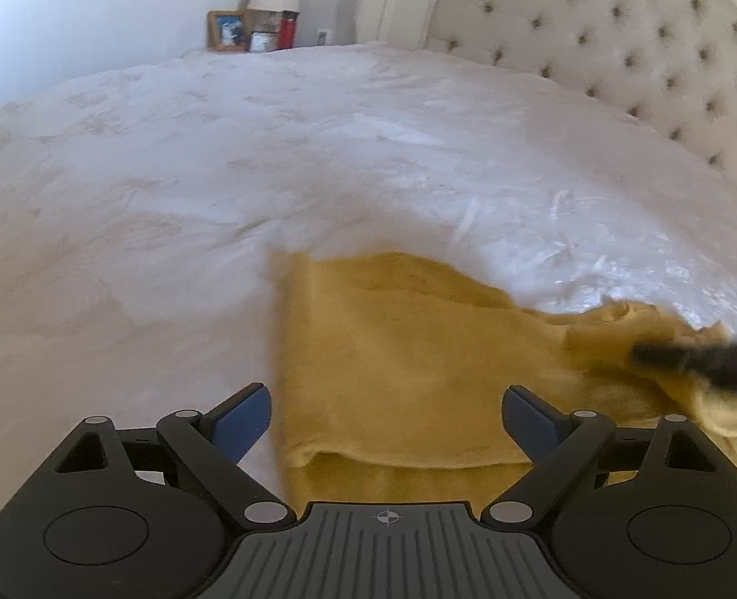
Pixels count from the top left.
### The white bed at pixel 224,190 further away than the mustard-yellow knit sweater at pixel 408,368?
yes

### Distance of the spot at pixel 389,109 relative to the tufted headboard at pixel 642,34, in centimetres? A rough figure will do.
about 88 centimetres

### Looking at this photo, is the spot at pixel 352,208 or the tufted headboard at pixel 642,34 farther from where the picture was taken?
the tufted headboard at pixel 642,34

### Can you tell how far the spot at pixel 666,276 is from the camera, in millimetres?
about 430 millimetres

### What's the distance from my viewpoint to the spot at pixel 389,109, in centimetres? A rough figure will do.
about 62 centimetres

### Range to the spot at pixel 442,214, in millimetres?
about 379 millimetres

